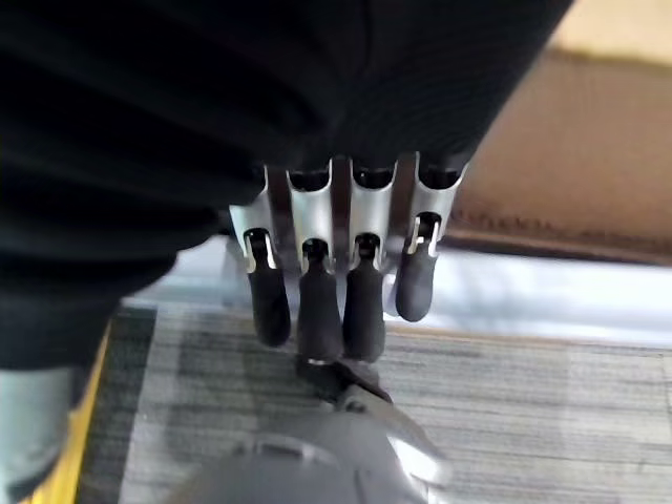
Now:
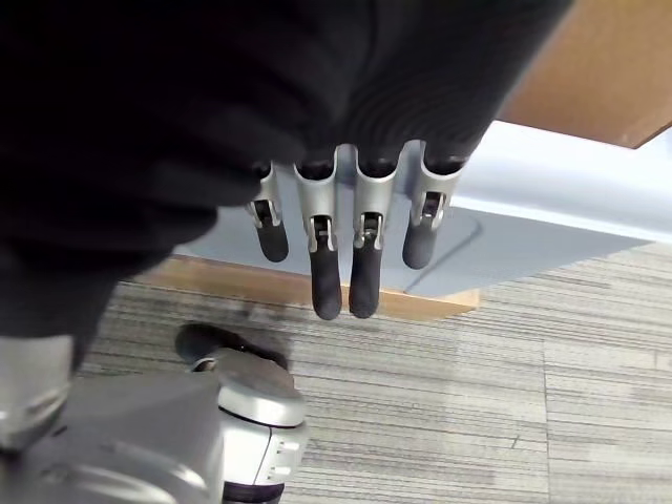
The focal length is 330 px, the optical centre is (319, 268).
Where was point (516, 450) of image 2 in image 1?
[642, 475]
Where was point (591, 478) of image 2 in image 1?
out of view
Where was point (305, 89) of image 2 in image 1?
on the gripper
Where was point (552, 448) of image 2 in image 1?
out of view
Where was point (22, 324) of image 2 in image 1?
on the gripper
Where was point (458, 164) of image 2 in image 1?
on the gripper
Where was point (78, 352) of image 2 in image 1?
on the gripper
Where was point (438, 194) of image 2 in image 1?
on the gripper
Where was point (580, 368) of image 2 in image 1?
out of view
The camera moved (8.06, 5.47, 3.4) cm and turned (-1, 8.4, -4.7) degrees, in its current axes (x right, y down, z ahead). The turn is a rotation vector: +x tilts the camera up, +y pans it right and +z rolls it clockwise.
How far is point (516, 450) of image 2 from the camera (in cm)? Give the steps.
Match in image 1: (642, 475)
Lens distortion: too large to triangulate
Depth ≈ 59.8 cm
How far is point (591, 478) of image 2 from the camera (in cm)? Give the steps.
Match in image 1: out of view, so can't triangulate
Depth ≈ 60.3 cm
